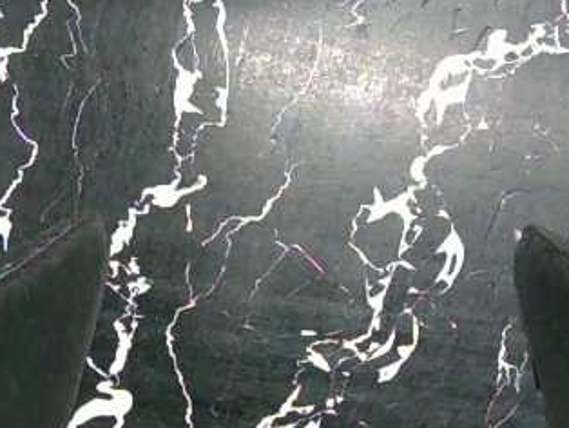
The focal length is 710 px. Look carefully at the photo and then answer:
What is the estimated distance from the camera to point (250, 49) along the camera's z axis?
0.230 metres

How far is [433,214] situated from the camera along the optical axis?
276 mm

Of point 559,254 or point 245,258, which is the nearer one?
point 559,254

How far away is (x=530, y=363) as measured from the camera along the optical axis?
32.7cm

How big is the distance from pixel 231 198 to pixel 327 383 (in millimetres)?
102

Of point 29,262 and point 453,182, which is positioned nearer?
point 29,262

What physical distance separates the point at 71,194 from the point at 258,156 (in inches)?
2.56

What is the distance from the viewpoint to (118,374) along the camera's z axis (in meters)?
0.291

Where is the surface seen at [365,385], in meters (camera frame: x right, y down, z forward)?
(0.035, 0.074, 0.316)

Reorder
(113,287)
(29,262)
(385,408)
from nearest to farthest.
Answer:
(29,262), (113,287), (385,408)

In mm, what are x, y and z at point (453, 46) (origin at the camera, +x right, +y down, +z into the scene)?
(59, -58, 240)

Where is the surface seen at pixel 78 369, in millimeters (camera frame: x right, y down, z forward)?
(-39, 29, 139)

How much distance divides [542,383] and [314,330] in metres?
0.169

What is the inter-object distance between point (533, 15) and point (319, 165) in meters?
0.092

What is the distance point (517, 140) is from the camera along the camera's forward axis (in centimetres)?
26.4

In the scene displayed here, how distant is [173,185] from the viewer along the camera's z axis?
251mm

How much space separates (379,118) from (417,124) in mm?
15

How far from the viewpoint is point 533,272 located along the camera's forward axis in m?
0.134

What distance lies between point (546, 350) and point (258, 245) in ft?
0.503

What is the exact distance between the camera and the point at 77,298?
0.135 meters

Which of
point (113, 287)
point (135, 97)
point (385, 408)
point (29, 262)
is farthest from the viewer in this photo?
point (385, 408)

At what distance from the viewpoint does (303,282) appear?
28.2 cm

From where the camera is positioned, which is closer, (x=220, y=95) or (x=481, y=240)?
(x=220, y=95)
